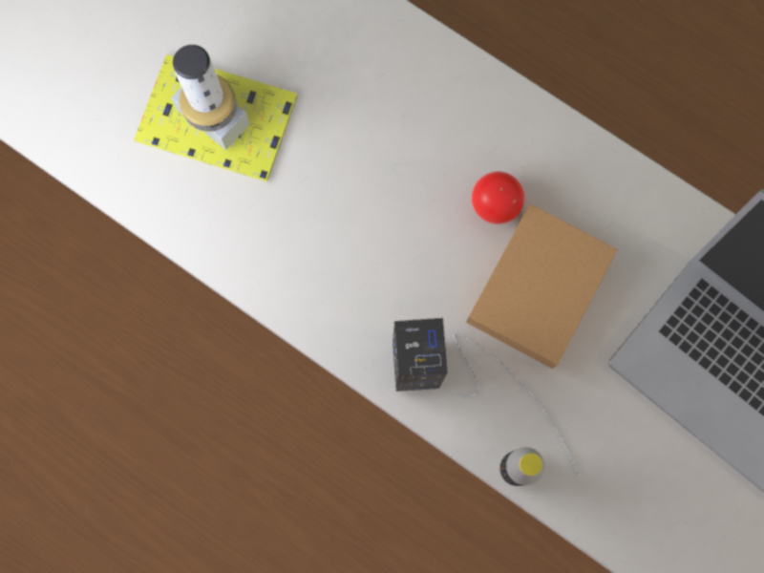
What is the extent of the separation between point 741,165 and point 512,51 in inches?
23.76

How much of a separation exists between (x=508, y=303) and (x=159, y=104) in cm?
64.2

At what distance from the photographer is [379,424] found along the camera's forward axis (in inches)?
92.92

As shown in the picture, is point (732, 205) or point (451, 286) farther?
point (732, 205)

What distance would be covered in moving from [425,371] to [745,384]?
1.737 feet

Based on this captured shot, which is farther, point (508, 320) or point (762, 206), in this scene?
point (508, 320)

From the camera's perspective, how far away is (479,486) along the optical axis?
2333mm

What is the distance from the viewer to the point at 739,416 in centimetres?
160.4

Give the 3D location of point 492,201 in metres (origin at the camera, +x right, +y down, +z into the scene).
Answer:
(0.167, -0.128, 1.609)

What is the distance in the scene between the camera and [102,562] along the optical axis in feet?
7.539

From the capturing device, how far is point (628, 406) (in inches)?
63.72

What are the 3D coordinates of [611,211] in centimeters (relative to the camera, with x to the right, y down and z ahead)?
(36.4, -11.9, 168.1)

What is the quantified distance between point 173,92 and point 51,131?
206mm

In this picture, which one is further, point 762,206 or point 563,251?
point 563,251

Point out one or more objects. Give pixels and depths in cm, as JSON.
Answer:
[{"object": "box", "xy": [541, 286], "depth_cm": 160.5}, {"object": "bottle", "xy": [521, 467], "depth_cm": 143.9}]

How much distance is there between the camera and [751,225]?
153.3 cm

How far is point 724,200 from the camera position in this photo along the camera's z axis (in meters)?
2.469

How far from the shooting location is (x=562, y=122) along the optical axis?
1.712 meters
